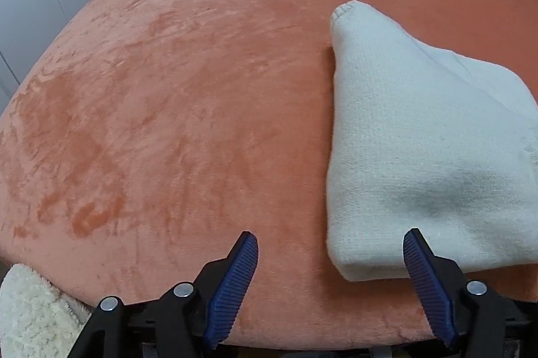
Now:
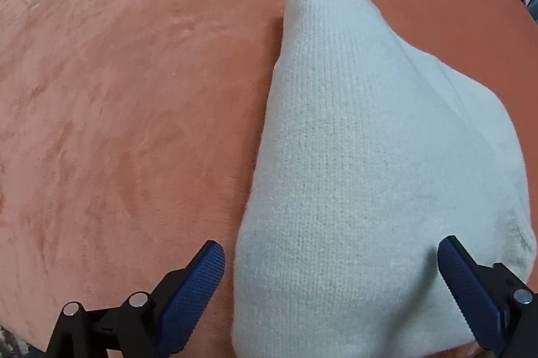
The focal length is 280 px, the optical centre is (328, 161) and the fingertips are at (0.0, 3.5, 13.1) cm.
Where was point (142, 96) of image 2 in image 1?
[243, 112]
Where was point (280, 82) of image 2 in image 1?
[340, 89]
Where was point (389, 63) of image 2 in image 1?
[415, 64]
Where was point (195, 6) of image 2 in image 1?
[263, 49]
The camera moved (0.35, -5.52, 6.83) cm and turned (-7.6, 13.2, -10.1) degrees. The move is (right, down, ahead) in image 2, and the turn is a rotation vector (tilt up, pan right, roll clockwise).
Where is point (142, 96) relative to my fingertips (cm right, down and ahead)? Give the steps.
Same point in image 1: (243, 112)
Lens distortion: too large to triangulate
Estimated depth ≈ 16.4 cm
Right of the camera ≈ -13.3 cm
Down from the camera ≈ -4.7 cm
Offset = (right, down, depth) - fingertips = (-13.3, -4.7, 16.4) - (0.0, 3.5, 13.1) = (-13.3, -8.2, 3.3) cm
Would the fingertips close on that exact spot? no
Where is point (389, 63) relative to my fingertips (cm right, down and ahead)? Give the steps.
Same point in image 1: (415, 64)
Lens distortion: too large to triangulate
Estimated depth ≈ 16.3 cm
Right of the camera ≈ 3.8 cm
Down from the camera ≈ -6.1 cm
Offset = (right, down, depth) - fingertips = (3.8, -6.1, 16.3) - (0.0, 3.5, 13.1) = (3.8, -9.6, 3.2) cm
Would the fingertips close on that exact spot? no
